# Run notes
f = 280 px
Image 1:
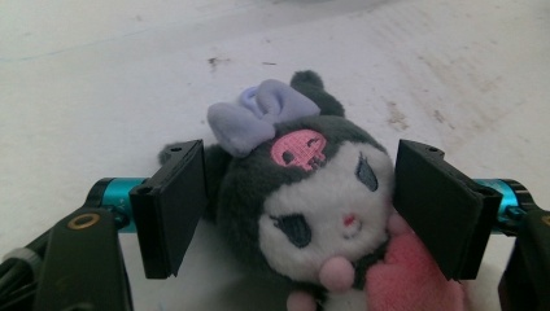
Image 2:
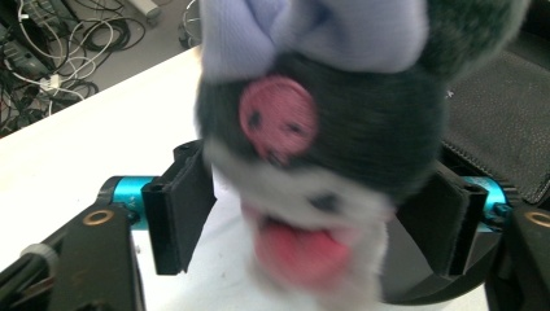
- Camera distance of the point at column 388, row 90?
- 0.069 metres
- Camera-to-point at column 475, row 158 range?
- 0.182 metres
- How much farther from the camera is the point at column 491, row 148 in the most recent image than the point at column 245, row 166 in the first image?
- 0.091 metres
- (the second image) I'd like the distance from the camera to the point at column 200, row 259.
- 0.173 metres
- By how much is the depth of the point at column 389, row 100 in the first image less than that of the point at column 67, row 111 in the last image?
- 0.071 metres
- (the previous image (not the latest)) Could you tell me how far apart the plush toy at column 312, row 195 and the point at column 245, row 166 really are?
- 0.024 metres
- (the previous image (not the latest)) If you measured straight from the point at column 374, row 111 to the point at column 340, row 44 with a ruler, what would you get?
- 0.057 metres
